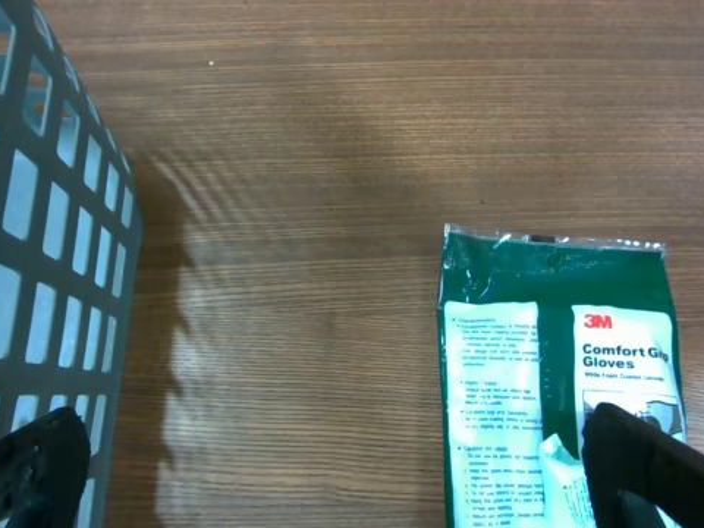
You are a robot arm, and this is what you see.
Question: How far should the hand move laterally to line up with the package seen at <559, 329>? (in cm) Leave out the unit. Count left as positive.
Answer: -12.3

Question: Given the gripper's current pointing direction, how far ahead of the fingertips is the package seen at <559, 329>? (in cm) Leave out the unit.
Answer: 15.0

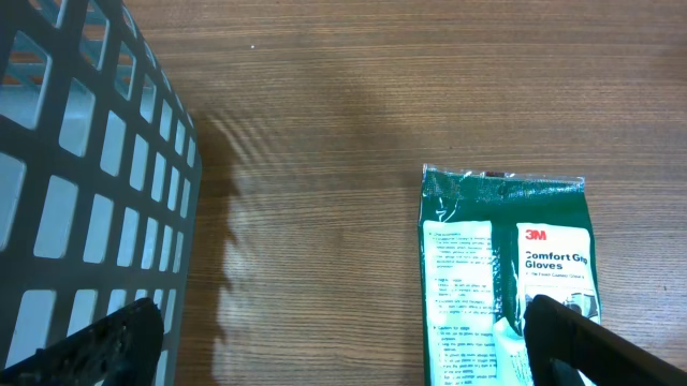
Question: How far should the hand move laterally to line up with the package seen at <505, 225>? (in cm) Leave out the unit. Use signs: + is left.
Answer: -12.3

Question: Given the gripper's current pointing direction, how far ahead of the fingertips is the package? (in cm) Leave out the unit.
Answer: 15.8

